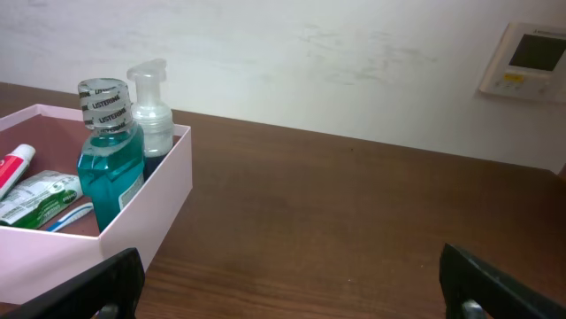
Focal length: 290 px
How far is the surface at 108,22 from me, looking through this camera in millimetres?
I'd estimate 561 millimeters.
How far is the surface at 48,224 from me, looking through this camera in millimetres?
I'd estimate 305 millimeters.
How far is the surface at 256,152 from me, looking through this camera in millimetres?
I'd estimate 513 millimeters.
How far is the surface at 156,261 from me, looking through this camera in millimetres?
I'd estimate 288 millimeters.
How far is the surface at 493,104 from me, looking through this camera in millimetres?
I'd estimate 568 millimeters.
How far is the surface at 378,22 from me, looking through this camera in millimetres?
I'd estimate 518 millimeters.
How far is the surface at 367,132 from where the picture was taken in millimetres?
Its depth is about 624 millimeters.
